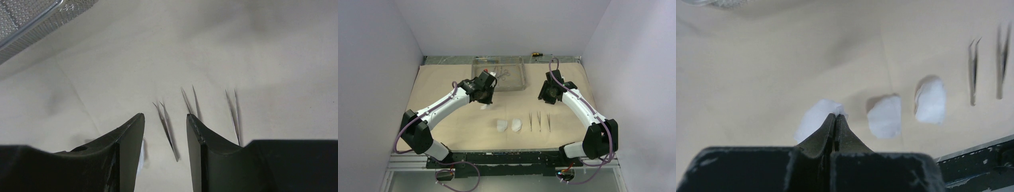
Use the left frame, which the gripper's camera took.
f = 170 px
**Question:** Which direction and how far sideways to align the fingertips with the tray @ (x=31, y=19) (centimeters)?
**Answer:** left 15.2 cm

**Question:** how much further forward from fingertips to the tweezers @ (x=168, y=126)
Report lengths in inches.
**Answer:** about 2.5 in

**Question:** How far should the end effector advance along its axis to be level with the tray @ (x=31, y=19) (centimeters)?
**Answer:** about 10.5 cm

